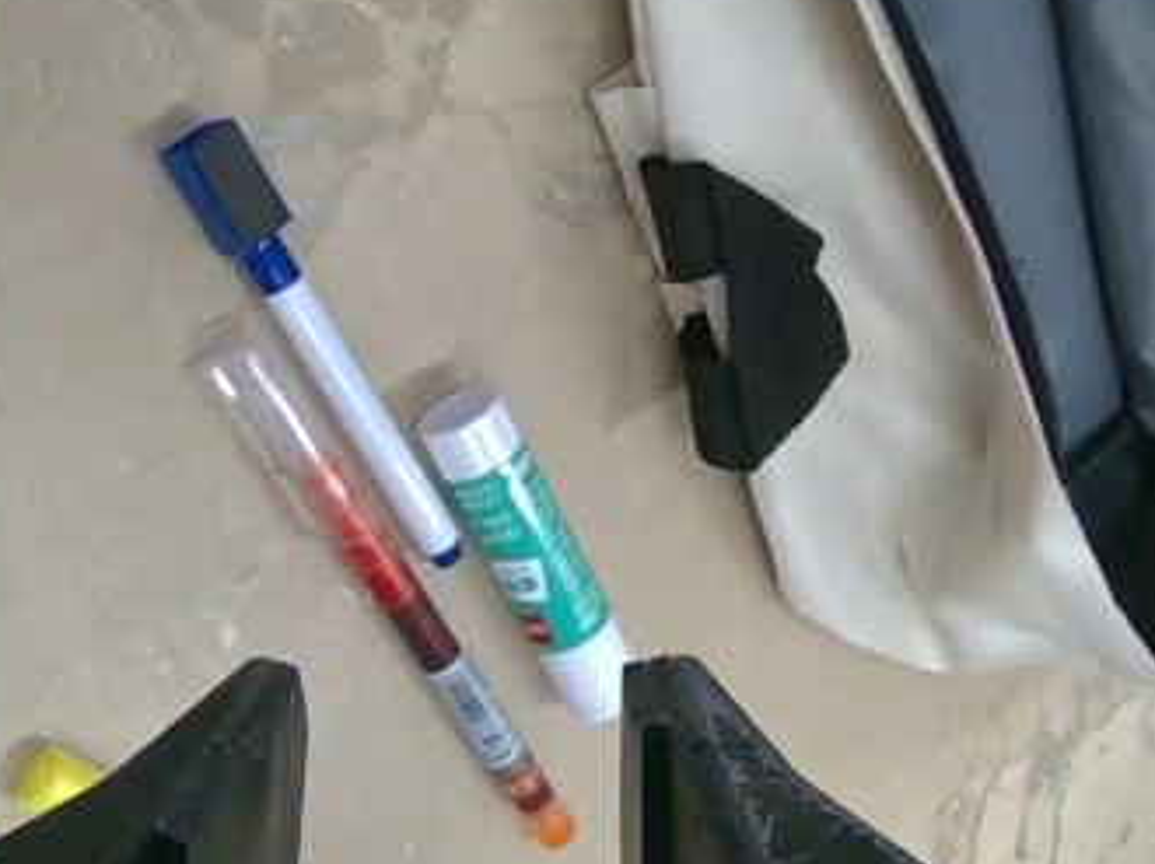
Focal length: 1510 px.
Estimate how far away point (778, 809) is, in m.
0.102
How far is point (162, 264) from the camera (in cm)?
28.2
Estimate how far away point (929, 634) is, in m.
0.413
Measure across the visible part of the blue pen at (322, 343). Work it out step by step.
Real size ≈ 10.2 cm
Edges: (193, 134), (457, 559)
Apparent size = √((457 − 193)² + (559 − 134)²) = 500 px
